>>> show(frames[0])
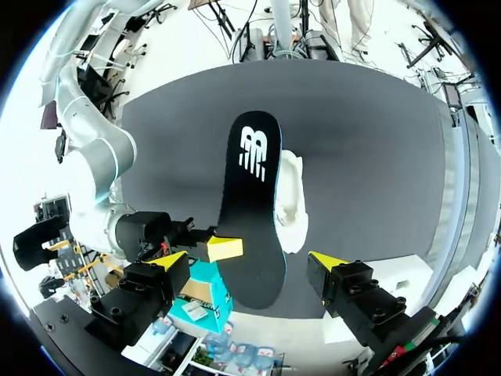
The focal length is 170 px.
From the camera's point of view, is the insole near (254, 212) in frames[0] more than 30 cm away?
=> no
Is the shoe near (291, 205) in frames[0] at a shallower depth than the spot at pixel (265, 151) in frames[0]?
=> no
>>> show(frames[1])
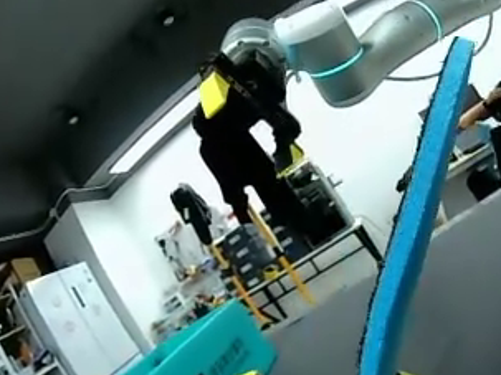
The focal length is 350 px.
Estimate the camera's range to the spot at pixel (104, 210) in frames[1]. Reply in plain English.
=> The scene depth at the spot at pixel (104, 210) in frames[1] is 390.9 cm.
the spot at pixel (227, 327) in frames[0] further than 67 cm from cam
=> yes
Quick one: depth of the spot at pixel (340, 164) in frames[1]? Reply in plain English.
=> The range from the camera to the spot at pixel (340, 164) in frames[1] is 311.1 cm.
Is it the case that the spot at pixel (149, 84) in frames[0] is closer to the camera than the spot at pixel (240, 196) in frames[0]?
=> no
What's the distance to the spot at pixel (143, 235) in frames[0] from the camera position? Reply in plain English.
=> The spot at pixel (143, 235) in frames[0] lies at roughly 17.1 cm from the camera.
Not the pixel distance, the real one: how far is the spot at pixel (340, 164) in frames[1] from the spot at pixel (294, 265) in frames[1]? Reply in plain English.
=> The distance from the spot at pixel (340, 164) in frames[1] to the spot at pixel (294, 265) in frames[1] is 102.6 cm.
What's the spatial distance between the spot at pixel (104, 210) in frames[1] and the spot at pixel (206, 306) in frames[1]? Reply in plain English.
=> distance from the spot at pixel (104, 210) in frames[1] to the spot at pixel (206, 306) in frames[1] is roughly 176.3 cm
